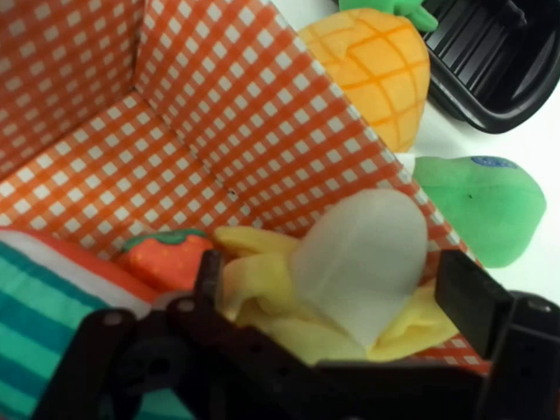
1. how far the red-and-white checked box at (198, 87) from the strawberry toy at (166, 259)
0.079 meters
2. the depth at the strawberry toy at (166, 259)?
0.168 meters
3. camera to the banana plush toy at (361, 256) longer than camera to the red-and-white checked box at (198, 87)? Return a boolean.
false
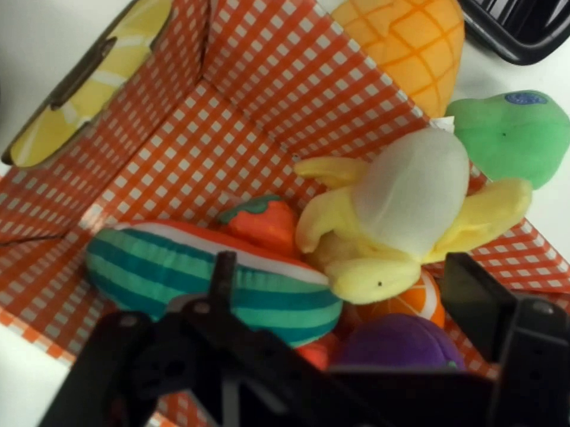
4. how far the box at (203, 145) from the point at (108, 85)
0.126 meters
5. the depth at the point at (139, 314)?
0.112 meters
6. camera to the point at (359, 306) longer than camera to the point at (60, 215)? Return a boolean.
true
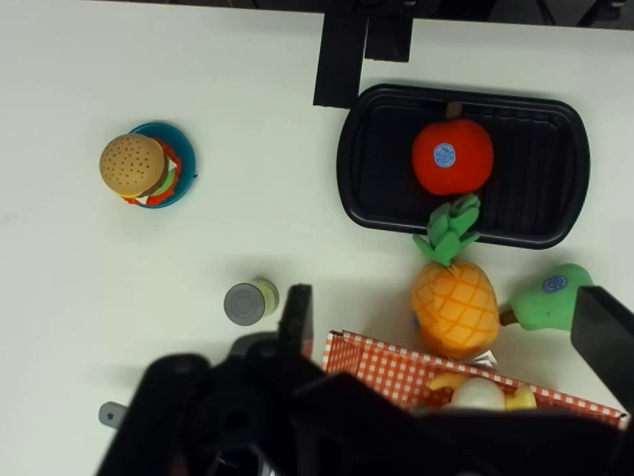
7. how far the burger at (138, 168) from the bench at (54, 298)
0.203 meters
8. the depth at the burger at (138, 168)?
0.522 meters
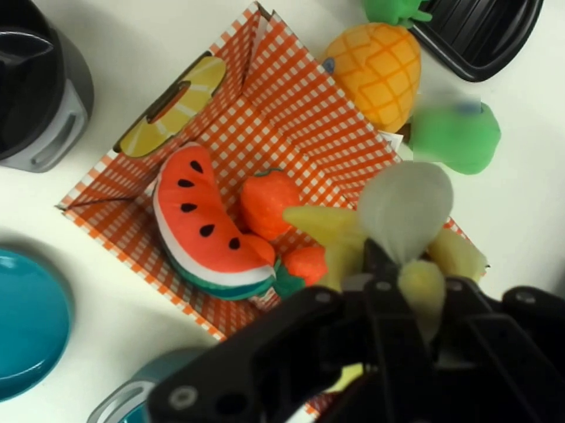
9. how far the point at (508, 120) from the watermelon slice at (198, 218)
0.346 meters
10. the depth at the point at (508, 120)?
0.444 meters
